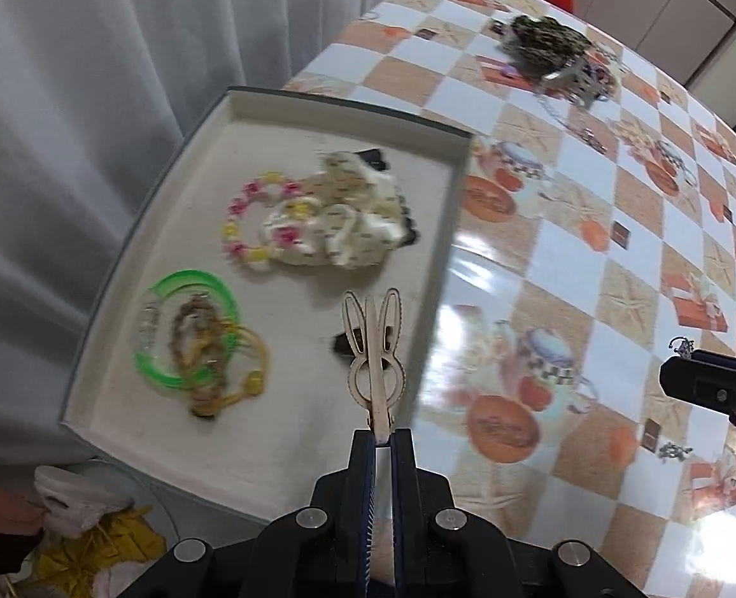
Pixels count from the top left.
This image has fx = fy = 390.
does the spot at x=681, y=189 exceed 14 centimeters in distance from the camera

yes

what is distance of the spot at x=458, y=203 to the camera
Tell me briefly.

The spot at x=458, y=203 sits about 26.9 centimeters away.

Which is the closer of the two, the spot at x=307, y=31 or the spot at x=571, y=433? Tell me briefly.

The spot at x=571, y=433 is closest.

